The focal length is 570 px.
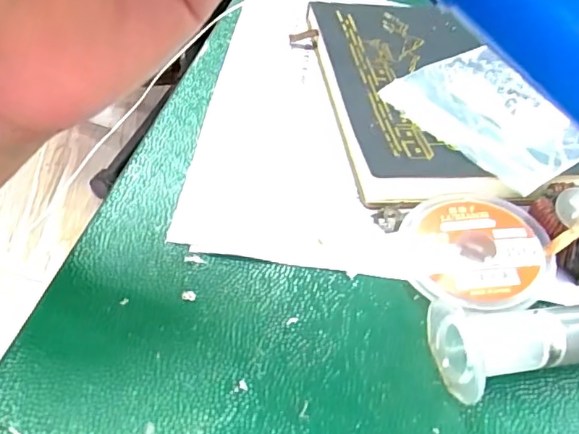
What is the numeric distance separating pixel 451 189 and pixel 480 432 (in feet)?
0.305

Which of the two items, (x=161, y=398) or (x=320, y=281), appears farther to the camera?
(x=320, y=281)

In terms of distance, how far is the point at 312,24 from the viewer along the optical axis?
12.16 inches

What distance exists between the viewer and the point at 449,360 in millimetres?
177

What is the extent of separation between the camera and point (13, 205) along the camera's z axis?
48.47 inches

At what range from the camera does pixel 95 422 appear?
0.157 meters

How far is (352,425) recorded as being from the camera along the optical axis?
167 mm

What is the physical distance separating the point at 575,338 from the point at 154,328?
0.134 metres

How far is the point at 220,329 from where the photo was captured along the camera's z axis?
0.181 metres

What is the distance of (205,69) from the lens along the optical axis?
0.896ft

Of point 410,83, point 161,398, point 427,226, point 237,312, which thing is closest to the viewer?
point 161,398

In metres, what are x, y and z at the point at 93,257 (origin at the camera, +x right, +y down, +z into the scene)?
(-0.067, 0.014, 0.194)

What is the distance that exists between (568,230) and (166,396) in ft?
0.489

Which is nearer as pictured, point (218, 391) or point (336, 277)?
point (218, 391)

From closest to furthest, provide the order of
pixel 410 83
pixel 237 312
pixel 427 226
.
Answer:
1. pixel 237 312
2. pixel 427 226
3. pixel 410 83

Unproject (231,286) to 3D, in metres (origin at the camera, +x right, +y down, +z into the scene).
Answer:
(-0.020, 0.024, 0.192)

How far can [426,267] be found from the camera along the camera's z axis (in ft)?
0.661

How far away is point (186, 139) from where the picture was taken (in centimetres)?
24.1

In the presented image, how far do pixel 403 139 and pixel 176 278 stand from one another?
10.9 centimetres

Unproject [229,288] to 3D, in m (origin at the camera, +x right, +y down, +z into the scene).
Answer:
(-0.020, 0.024, 0.192)

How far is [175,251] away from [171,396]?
0.174ft

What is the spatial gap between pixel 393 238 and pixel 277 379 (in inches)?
2.92
